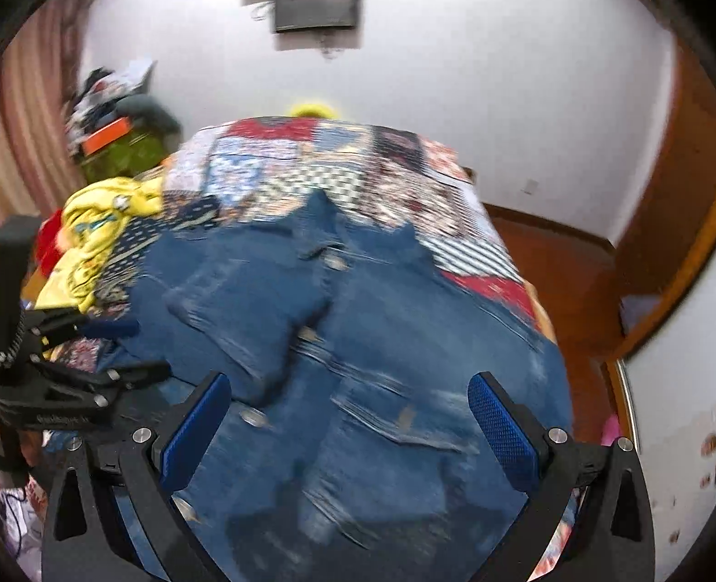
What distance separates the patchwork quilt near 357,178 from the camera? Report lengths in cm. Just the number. 51.2
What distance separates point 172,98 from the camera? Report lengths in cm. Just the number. 110.3
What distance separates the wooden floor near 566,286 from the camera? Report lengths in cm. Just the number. 118.9
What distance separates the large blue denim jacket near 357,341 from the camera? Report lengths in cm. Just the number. 28.5
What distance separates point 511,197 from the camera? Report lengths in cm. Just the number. 145.4
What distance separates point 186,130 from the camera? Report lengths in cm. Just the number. 127.3
